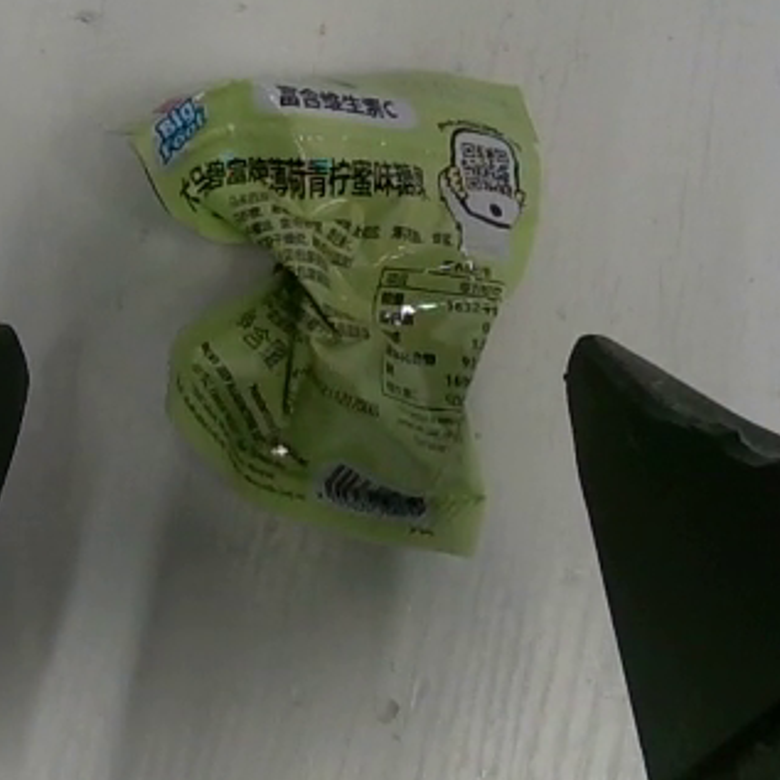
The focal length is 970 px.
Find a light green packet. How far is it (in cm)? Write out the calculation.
Pixel: (390, 188)
Edges: (272, 508), (352, 82)
Size in the image = sqrt((352 - 272)^2 + (508 - 82)^2) = 433 px
Real size ≈ 7.6 cm
Depth = focal length * real size / size in the image = 970 * 7.6 / 433 = 17.0 cm
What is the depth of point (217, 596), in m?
0.17
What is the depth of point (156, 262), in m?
0.18
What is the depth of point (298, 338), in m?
0.16
